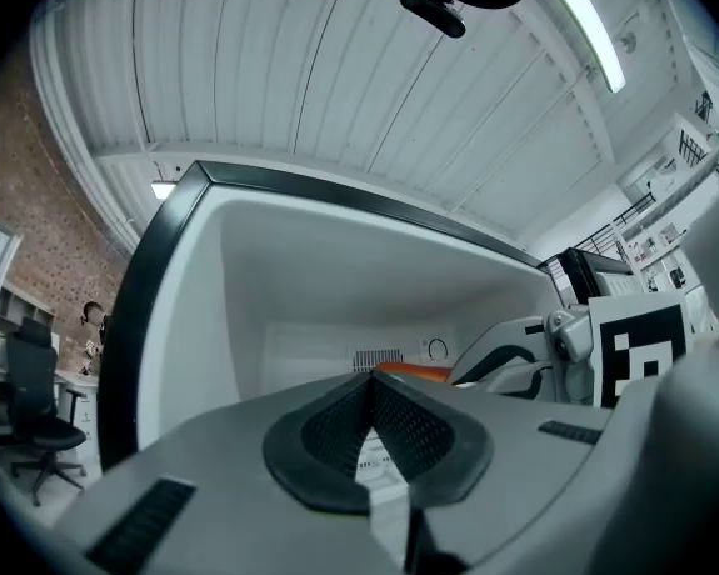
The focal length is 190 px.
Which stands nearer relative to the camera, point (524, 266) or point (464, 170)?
point (524, 266)

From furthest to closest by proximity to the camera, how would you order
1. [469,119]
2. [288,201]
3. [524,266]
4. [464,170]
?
1. [464,170]
2. [469,119]
3. [524,266]
4. [288,201]

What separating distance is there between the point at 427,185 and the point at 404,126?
71.8 cm

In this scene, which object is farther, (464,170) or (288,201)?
(464,170)

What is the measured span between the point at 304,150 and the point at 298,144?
0.08 meters

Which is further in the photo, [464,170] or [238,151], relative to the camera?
[464,170]

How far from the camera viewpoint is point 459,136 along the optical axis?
1.32 meters

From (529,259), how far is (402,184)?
1.97 meters

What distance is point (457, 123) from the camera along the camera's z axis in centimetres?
120.4

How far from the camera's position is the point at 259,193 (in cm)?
8.6

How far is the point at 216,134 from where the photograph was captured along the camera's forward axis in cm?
112.2

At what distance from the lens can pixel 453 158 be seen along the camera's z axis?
152.5cm

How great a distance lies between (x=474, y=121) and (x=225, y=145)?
7.215 feet

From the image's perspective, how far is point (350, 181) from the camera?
1.56 metres

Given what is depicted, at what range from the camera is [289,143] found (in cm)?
134.6

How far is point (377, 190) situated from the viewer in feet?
5.49

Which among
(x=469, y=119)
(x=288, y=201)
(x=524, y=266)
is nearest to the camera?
(x=288, y=201)

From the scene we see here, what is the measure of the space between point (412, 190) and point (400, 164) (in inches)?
12.65

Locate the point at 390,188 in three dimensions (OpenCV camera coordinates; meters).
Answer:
(0.303, -0.979, 1.706)

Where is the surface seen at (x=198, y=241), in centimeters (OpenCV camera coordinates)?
(-7.6, -2.1, 7.2)

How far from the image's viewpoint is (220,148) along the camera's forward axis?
1176 mm

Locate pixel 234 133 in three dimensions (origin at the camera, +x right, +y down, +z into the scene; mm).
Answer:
(-1077, -1299, 1160)

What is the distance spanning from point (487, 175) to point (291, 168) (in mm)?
2034
